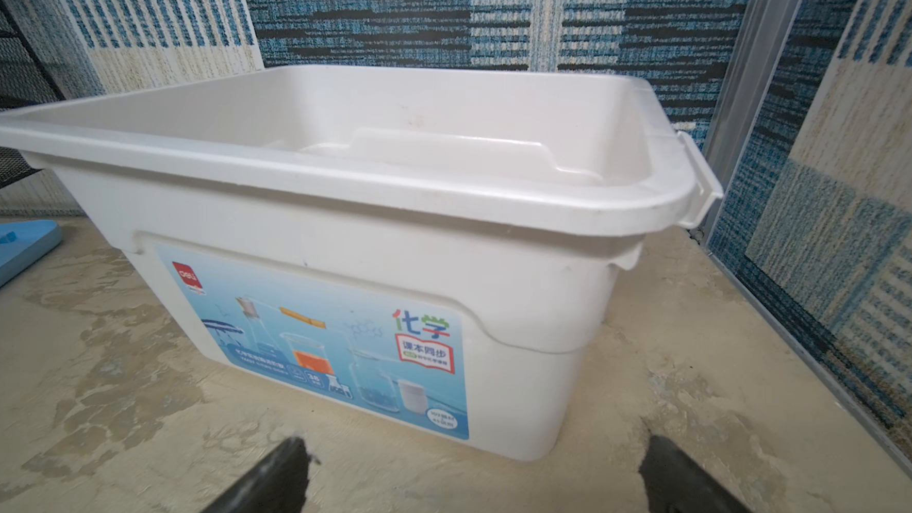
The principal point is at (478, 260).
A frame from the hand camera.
How is the blue printed label positioned relative to the camera? Give its x, y, z in mm, where the axes are x right, y down, z forward. [-58, 41, 179]
